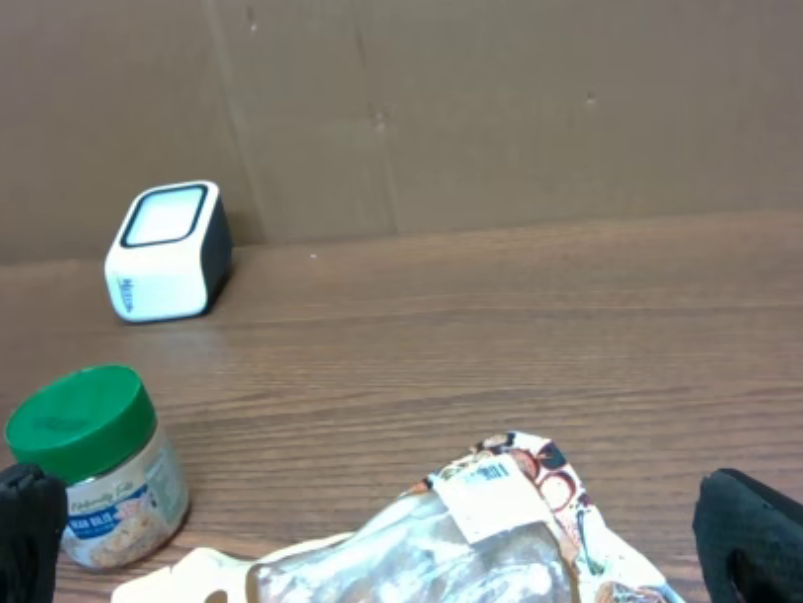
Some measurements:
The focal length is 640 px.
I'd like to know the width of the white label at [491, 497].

3.8 cm

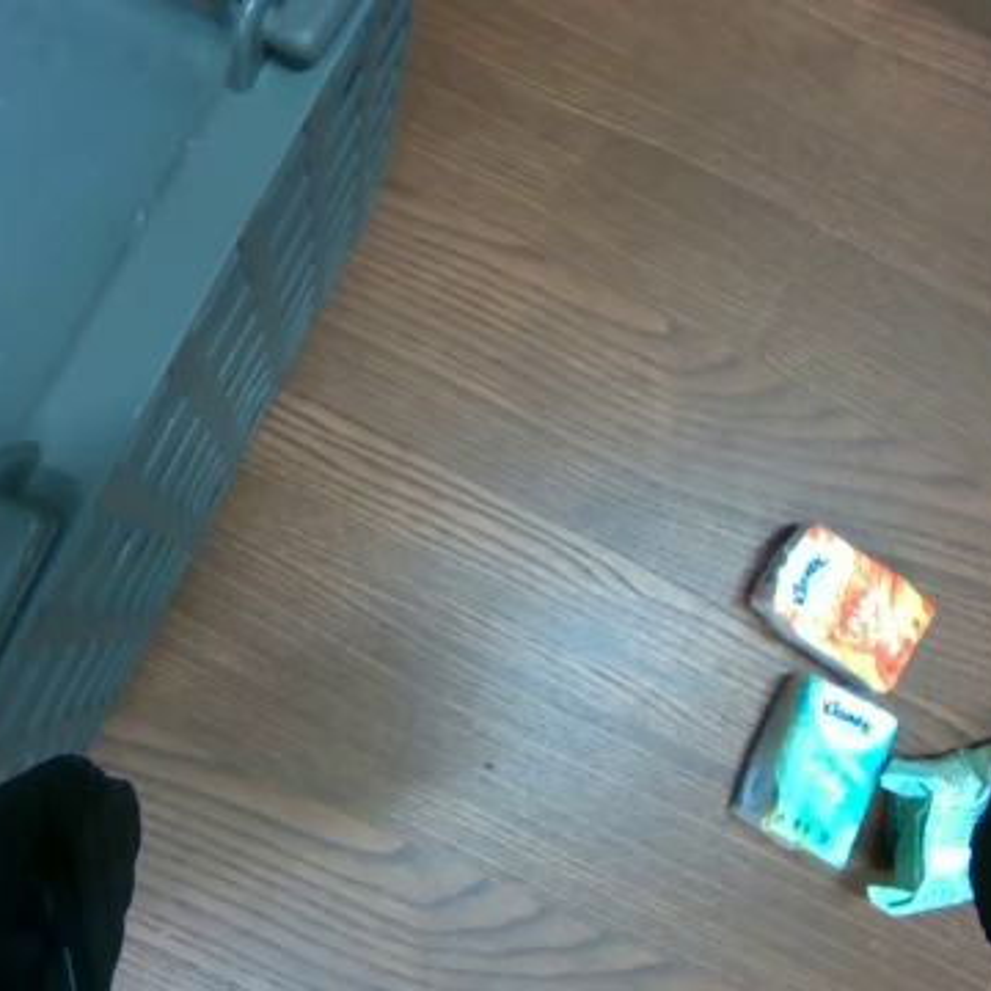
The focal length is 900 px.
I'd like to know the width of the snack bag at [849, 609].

5.1 cm

